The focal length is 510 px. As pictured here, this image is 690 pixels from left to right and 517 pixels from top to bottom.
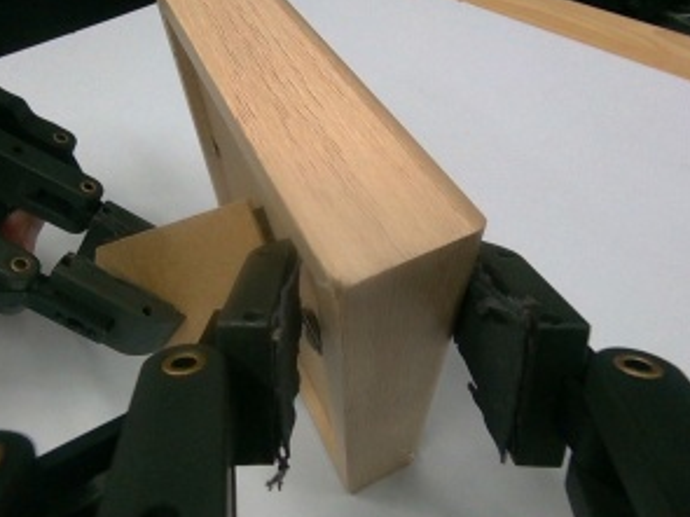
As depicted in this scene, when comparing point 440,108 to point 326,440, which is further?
point 440,108

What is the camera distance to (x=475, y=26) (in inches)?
14.82

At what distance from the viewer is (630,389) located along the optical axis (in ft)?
0.207

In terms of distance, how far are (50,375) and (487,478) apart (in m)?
0.171

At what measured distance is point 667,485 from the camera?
4.9cm

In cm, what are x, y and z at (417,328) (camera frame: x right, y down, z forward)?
(1.3, 1.2, 9.0)

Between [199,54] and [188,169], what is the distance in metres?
0.180

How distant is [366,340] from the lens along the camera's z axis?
85mm

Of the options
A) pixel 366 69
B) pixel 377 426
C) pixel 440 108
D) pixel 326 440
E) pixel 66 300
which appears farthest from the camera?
pixel 366 69

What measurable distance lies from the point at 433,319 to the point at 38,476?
6.3cm

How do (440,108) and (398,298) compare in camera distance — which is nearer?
(398,298)

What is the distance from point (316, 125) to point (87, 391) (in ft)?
0.527

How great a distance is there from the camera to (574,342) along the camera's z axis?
0.072 meters

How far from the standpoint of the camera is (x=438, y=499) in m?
0.163

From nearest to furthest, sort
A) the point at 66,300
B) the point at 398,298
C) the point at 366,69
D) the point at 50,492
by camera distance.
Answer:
the point at 50,492 < the point at 398,298 < the point at 66,300 < the point at 366,69

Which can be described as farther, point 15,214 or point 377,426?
point 15,214

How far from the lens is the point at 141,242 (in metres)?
0.156

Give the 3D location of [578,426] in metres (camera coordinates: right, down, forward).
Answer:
(0.032, 0.023, 0.071)

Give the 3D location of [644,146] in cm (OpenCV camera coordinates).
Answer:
(15.8, -5.9, 27.3)

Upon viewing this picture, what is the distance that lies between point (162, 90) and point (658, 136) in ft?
1.008

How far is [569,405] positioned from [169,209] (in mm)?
233

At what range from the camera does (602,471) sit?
0.067m

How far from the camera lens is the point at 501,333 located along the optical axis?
0.260ft
